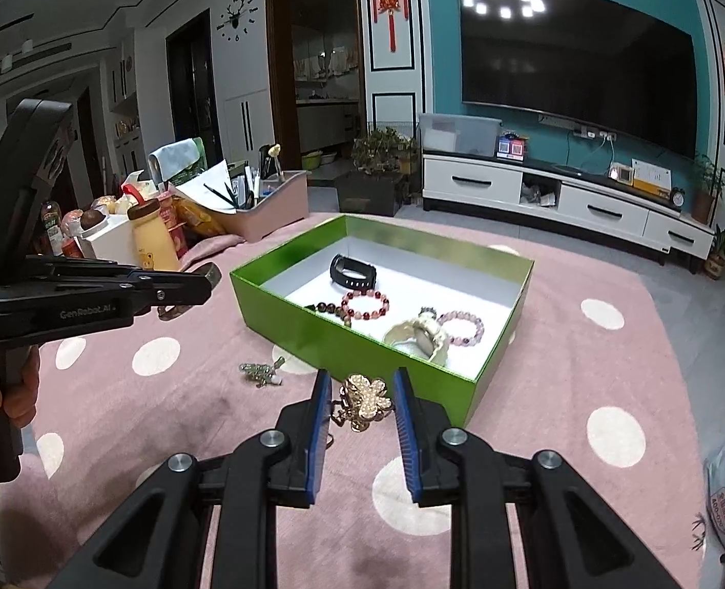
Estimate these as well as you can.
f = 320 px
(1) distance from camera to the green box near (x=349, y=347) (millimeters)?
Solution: The depth is 249 mm.
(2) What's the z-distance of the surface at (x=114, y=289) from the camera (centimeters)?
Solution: Close to 10.8 cm.
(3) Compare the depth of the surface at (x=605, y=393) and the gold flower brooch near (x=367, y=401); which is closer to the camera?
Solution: That's the gold flower brooch near (x=367, y=401).
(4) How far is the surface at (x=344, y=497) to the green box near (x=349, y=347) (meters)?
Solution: About 0.118 m.
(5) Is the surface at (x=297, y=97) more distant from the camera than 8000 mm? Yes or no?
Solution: no
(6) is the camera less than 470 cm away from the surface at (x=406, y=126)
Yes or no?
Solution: yes
